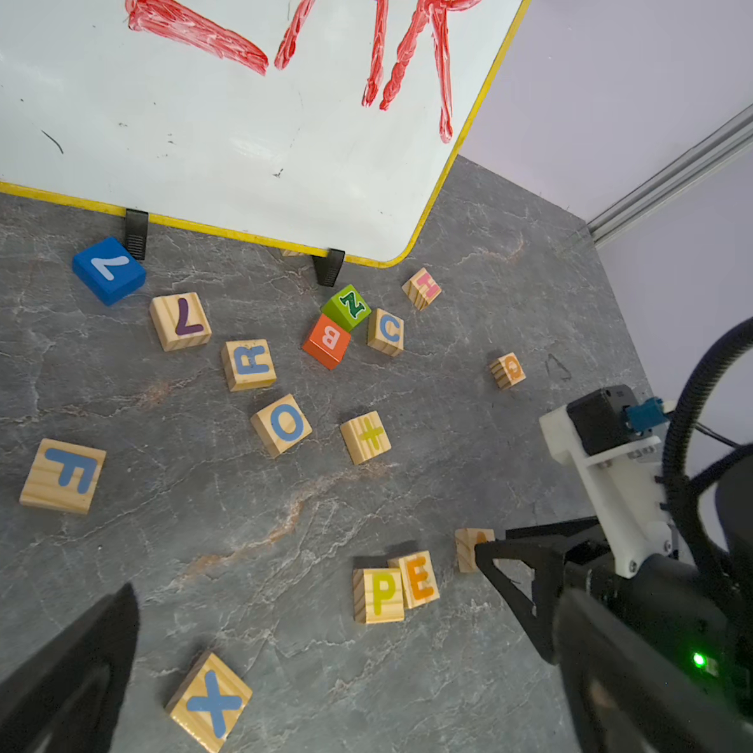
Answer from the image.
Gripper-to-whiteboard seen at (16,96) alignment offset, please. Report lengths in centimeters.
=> 16.9 centimeters to the left and 10.9 centimeters up to line up with the whiteboard.
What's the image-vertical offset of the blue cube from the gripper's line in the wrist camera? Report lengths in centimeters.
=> 2.2 centimeters up relative to the gripper axis.
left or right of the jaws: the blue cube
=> Left, that's it.
